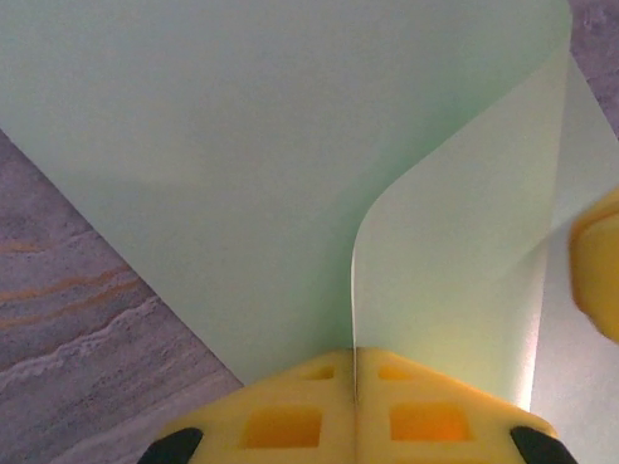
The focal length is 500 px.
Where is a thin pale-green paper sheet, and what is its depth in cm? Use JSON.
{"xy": [223, 66], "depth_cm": 8.5}
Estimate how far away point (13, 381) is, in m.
0.074
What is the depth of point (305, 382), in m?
0.076
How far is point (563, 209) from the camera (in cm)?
11.3
